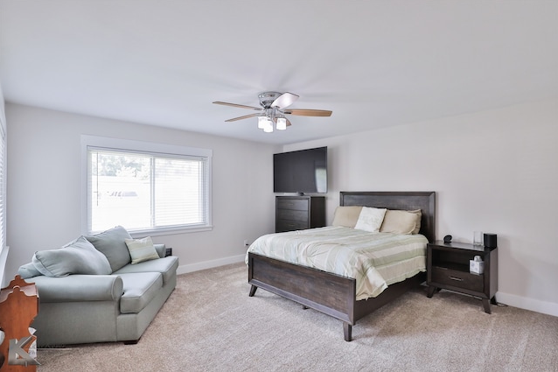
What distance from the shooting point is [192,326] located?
2.80 metres

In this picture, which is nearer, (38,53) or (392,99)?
(38,53)

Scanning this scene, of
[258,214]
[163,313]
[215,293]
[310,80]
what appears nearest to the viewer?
[310,80]

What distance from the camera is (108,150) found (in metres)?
3.97

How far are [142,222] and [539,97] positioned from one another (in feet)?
17.4

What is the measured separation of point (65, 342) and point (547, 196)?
496 cm

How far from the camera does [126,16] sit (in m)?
1.63

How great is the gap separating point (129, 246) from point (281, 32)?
121 inches

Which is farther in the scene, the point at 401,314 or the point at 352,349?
the point at 401,314

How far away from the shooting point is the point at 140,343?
2486 mm

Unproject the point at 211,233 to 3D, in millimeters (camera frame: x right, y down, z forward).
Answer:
(-1209, 843, 5058)

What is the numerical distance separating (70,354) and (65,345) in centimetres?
17

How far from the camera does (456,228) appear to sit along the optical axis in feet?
12.5

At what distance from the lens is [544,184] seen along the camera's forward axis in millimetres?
3155

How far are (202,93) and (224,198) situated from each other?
8.68ft

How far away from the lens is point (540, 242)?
10.4 ft

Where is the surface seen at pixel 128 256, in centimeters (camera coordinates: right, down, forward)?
(-184, 86, 347)

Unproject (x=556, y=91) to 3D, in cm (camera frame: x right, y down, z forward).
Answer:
(280, -95, 286)

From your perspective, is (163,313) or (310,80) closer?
(310,80)

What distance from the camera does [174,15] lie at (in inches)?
64.3

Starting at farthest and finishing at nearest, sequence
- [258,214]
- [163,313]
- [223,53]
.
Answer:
[258,214] > [163,313] > [223,53]

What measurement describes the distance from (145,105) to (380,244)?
124 inches

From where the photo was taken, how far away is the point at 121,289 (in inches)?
98.5
